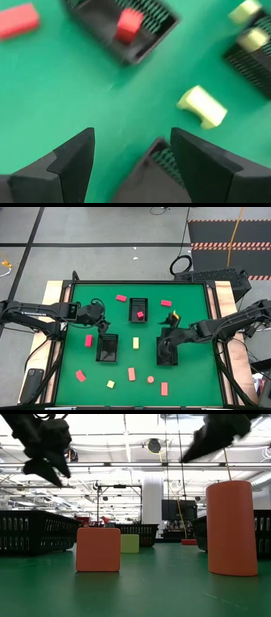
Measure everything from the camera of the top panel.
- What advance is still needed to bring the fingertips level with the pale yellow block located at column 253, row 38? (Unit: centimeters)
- 26.2 cm ahead.
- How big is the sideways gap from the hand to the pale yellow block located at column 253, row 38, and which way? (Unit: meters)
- Approximately 0.244 m right.
